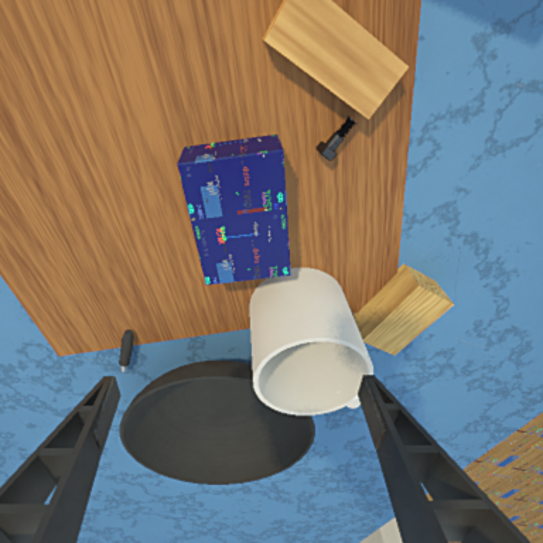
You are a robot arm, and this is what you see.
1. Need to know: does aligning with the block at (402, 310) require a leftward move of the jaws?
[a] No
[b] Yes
[a]
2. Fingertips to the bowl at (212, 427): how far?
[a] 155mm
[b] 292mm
[b]
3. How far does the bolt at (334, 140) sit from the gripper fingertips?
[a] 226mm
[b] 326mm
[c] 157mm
[c]
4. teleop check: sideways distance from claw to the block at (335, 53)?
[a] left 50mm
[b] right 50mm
[b]
